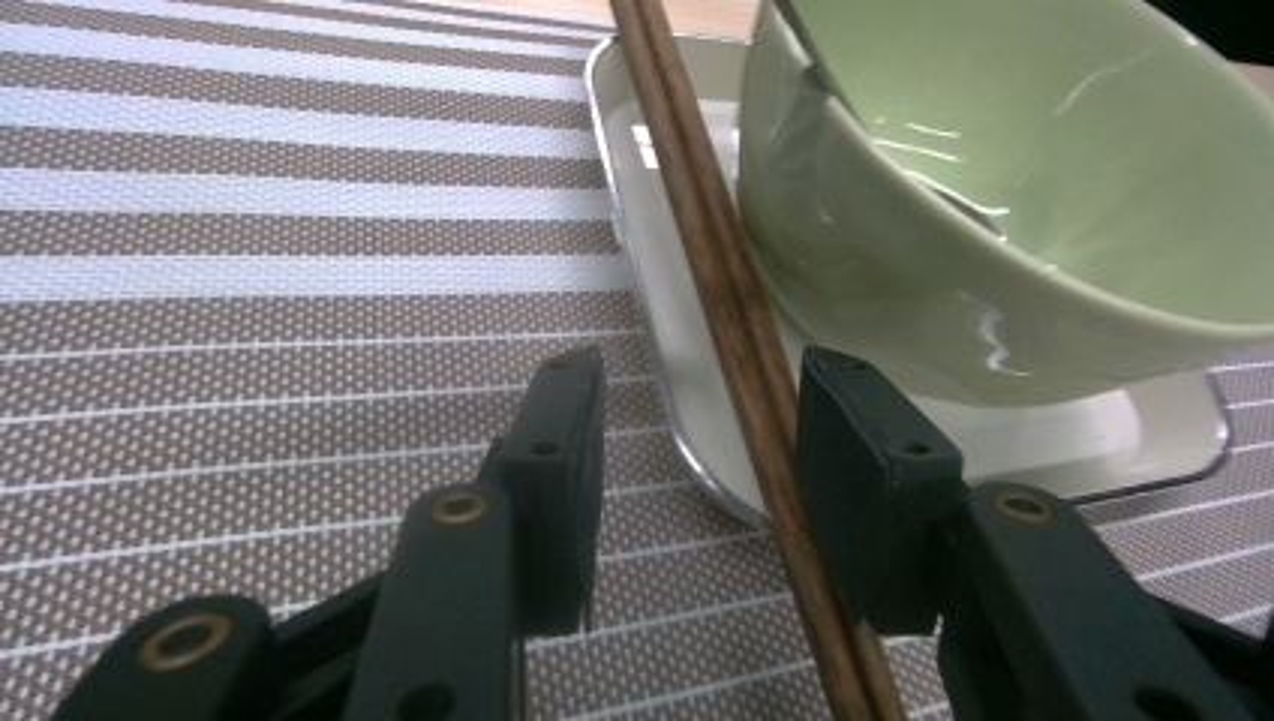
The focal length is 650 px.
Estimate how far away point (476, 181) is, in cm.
16.4
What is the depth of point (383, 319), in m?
0.14
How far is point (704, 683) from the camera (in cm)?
11.6
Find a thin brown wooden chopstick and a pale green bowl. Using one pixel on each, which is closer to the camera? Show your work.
Thin brown wooden chopstick: pixel (860, 689), depth ≈ 8.8 cm
Pale green bowl: pixel (1005, 172), depth ≈ 18.2 cm
Comparison: 8.8 < 18.2
Closer: thin brown wooden chopstick
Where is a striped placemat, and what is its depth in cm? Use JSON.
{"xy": [307, 241], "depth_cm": 14.3}
